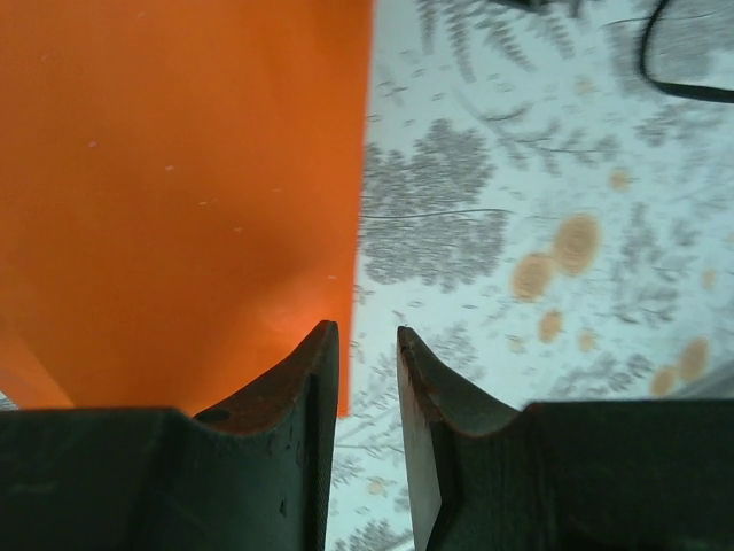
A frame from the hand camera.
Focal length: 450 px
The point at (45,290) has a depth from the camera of 17 cm.
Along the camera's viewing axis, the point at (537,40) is 25 cm out.
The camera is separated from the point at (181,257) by 18 cm.
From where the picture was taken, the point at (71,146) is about 16 cm away.
